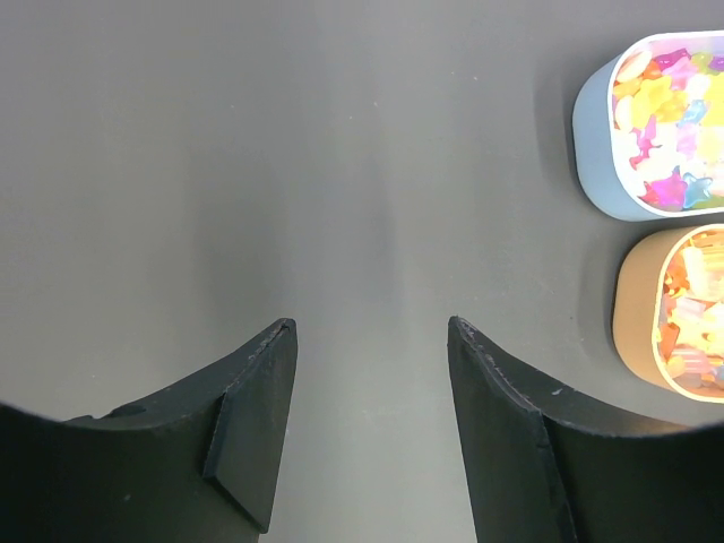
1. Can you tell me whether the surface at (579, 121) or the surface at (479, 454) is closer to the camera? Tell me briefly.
I'd say the surface at (479, 454).
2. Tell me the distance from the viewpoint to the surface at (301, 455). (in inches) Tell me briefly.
Maybe 10.4 inches.
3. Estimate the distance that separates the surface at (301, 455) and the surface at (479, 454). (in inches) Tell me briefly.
7.2 inches or so.
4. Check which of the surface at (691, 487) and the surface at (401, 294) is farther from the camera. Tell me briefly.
The surface at (401, 294) is further.
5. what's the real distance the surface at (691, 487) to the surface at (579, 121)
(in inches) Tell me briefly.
10.5 inches or so.
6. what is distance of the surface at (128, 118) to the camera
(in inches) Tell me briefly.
About 9.7 inches from the camera.
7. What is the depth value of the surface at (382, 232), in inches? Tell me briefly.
10.5 inches.
